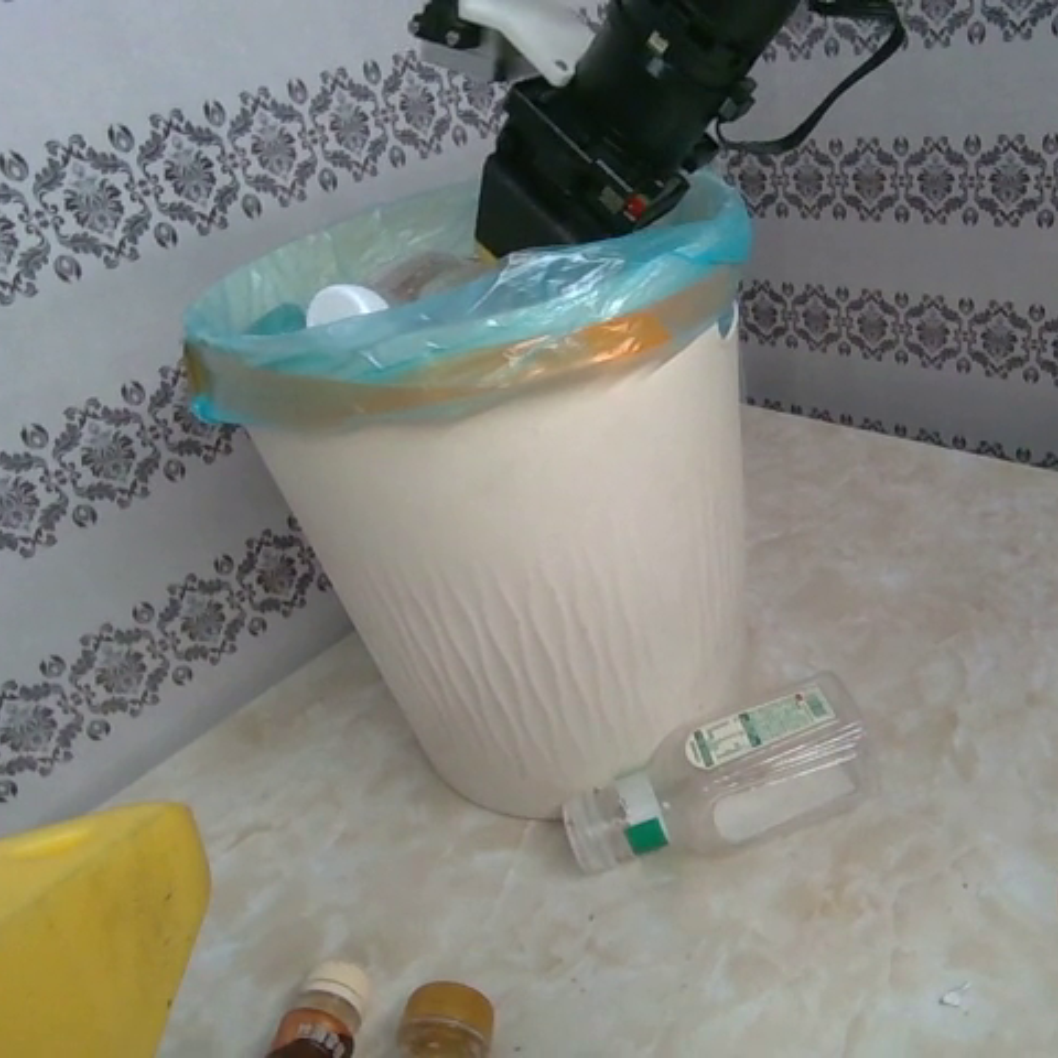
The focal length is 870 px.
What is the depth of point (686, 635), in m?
0.441
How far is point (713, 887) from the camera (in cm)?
44.2
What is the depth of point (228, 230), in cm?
55.3
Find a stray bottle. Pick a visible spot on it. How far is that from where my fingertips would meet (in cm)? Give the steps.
Where the fingertips would meet: pixel (634, 852), depth ≈ 9.4 cm
Stray bottle: pixel (320, 1026), depth ≈ 38.0 cm
Forward = object depth - fingertip depth = 38.0 - 9.4 = 28.6 cm
Right of the fingertips ≈ -13.6 cm
Down from the fingertips ≈ 18.3 cm
Straight-line distance = √(forward² + right² + down²) = √(28.6² + (-13.6)² + 18.3²) = 36.6 cm
